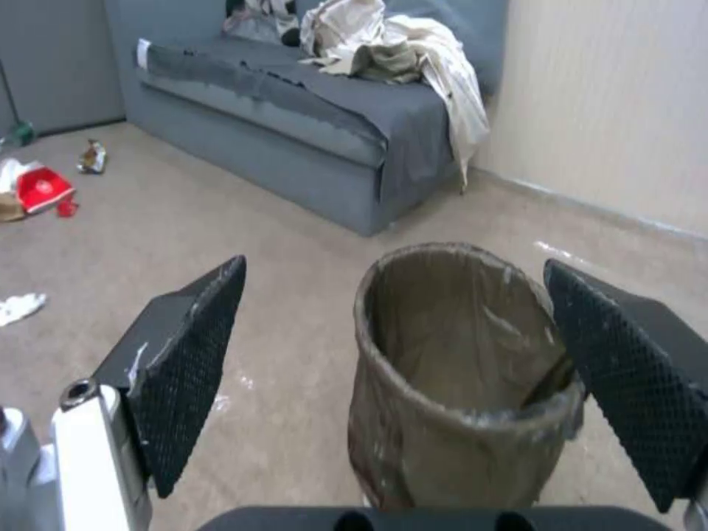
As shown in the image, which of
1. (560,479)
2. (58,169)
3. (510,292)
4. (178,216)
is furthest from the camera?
(58,169)

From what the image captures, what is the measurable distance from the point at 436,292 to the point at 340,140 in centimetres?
58.0

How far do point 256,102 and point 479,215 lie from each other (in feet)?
2.610

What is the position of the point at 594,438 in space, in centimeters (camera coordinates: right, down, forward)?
(41.6, 21.5, 63.6)

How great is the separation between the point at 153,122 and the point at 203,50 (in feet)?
1.359

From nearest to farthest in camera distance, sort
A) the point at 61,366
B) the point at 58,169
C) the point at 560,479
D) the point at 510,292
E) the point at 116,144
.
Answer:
the point at 510,292 < the point at 560,479 < the point at 61,366 < the point at 58,169 < the point at 116,144

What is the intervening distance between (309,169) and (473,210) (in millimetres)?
587

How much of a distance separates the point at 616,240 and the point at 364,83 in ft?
2.991

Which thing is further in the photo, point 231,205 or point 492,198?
point 492,198

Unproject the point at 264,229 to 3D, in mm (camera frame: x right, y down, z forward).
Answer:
(-274, -98, 1092)

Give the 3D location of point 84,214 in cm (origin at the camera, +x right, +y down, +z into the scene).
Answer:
(-80.9, -13.2, 107.6)

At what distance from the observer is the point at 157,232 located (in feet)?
3.386

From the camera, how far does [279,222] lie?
3.705ft

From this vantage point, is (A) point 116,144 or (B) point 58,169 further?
(A) point 116,144

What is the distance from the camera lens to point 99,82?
1608 mm

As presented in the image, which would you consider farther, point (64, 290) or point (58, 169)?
point (58, 169)

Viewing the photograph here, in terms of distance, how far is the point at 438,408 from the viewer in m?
0.314

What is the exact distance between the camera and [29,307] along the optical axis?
763 millimetres

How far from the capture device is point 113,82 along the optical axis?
165.2cm

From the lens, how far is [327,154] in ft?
3.489

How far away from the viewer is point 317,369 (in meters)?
0.709

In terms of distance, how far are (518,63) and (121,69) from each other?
168.3cm

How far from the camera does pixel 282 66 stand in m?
1.233
